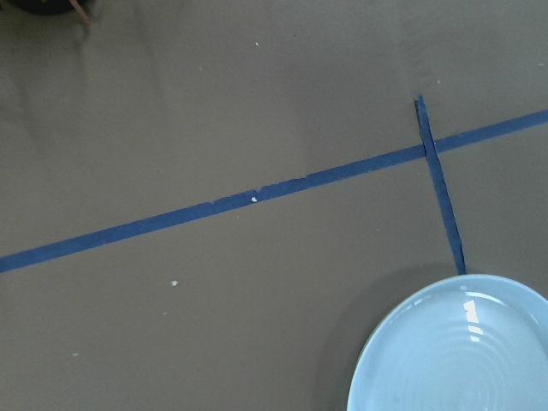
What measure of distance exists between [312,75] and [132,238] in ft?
0.591

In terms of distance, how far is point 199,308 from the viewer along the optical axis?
0.287 metres

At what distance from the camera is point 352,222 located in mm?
307

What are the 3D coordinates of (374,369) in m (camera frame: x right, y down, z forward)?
(0.075, 0.121, 0.295)

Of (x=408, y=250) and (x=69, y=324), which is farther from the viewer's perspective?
(x=408, y=250)

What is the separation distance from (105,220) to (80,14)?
14.7 centimetres

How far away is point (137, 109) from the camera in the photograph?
0.932 ft

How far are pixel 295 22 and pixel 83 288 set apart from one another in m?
0.249

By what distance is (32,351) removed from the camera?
269 millimetres

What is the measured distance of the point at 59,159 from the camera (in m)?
0.275

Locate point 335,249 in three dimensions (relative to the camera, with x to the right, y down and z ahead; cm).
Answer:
(4.7, 3.2, 30.4)

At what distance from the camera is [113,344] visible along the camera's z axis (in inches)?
10.90

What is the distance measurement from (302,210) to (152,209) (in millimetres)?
110

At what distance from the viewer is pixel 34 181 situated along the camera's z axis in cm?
27.2

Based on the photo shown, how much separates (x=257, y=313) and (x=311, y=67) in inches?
7.52

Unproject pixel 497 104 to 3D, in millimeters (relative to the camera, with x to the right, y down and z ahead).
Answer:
(188, -86, 333)

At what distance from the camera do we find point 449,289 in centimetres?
30.3

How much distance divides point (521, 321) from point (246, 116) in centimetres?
26.4

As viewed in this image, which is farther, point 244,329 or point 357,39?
point 357,39

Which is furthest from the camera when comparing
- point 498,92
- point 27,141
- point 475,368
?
point 498,92

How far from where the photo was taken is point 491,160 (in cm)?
33.1

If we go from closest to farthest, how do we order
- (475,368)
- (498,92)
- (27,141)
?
(27,141), (475,368), (498,92)
